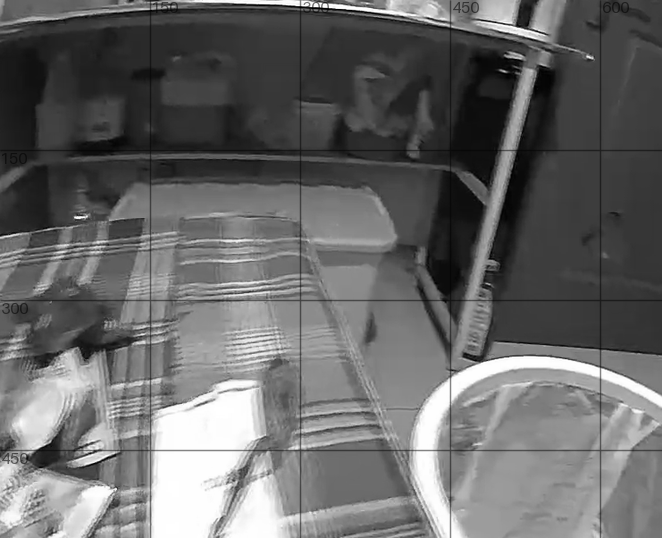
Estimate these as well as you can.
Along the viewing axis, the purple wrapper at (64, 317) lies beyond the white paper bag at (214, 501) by 4 inches.
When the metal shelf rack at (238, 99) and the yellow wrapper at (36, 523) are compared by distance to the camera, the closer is the yellow wrapper.
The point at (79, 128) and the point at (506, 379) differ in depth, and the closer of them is the point at (506, 379).
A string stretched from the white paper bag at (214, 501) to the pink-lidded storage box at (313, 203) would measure 39 inches.
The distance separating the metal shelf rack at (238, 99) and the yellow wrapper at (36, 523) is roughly 46 inches.
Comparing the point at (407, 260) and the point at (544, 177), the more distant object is the point at (407, 260).
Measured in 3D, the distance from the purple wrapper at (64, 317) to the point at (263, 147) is 39 inches.
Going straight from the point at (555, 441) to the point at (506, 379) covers 3 inches.
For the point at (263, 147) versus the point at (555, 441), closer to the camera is the point at (555, 441).
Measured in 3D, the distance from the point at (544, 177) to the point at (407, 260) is 21 inches.
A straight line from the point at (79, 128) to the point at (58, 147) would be 3 inches long.
